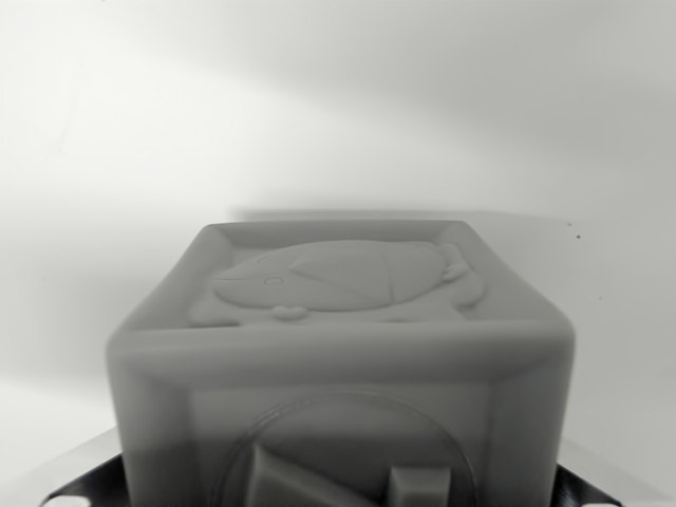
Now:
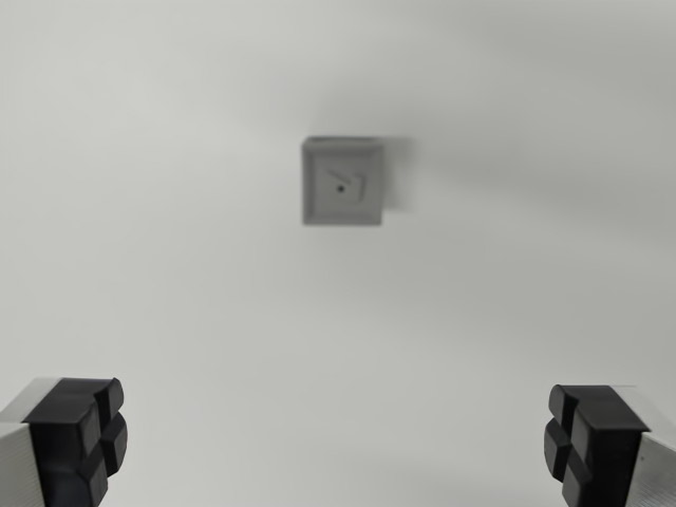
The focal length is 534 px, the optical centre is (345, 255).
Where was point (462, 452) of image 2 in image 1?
out of view
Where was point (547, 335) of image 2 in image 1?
out of view
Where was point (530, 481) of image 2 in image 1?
out of view
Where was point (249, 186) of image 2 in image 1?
[50, 359]
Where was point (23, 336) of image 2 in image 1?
out of view
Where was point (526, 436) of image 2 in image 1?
out of view
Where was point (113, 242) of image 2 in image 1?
out of view
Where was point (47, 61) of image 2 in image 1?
out of view
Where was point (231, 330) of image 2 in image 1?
out of view
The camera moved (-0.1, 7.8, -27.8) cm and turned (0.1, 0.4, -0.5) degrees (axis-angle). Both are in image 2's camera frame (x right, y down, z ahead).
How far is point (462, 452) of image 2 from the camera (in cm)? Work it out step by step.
Same point in image 1: out of view, so can't triangulate
Estimated depth: about 47.5 cm
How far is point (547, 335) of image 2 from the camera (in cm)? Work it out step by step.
Same point in image 1: out of view, so can't triangulate
Estimated depth: about 44.3 cm
